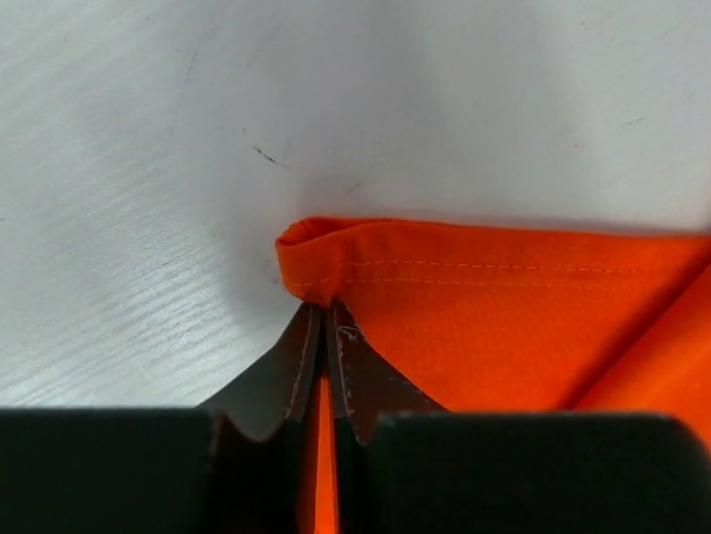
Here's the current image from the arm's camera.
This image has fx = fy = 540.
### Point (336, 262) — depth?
around 14.1 centimetres

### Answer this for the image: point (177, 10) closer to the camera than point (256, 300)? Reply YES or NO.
YES

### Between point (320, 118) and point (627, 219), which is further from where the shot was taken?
point (627, 219)

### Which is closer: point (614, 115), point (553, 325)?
point (614, 115)

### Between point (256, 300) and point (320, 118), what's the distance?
around 5.1 centimetres

